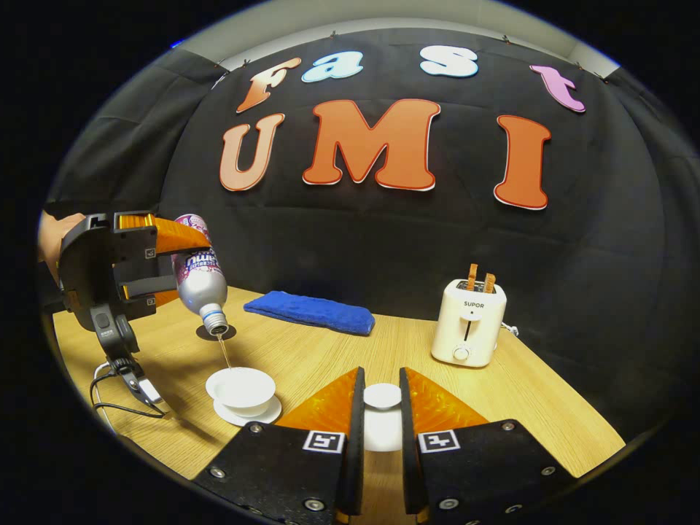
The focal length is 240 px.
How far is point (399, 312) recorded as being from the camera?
0.670 meters

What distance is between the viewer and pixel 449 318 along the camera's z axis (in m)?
0.388

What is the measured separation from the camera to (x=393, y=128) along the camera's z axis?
0.534 meters

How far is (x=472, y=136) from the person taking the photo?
457 millimetres

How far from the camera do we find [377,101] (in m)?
0.529

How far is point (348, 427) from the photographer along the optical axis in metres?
0.081

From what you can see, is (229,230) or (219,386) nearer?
(219,386)

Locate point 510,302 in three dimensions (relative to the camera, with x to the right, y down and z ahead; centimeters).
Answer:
(43.2, 12.2, 51.8)

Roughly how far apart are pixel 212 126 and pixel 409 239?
41.94 inches

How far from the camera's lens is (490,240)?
20.25 inches

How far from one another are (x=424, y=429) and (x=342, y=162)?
0.683 m

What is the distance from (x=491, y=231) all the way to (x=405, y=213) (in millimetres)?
230

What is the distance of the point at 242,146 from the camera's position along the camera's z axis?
727 mm

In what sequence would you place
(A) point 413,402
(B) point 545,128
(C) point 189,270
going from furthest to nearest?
(B) point 545,128 > (C) point 189,270 > (A) point 413,402

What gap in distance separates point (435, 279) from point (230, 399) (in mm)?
567

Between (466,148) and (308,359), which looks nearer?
(308,359)

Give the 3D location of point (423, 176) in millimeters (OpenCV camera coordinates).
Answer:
(182, -254, 541)

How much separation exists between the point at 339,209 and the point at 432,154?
30.9 cm

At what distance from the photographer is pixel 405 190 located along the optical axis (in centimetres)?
57.1

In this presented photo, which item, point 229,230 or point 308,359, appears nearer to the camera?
point 308,359

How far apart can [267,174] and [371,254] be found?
467 millimetres

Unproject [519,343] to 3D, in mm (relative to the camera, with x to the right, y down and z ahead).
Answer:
(417, 230, 437)

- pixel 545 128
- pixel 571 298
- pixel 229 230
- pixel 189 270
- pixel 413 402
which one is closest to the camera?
pixel 413 402
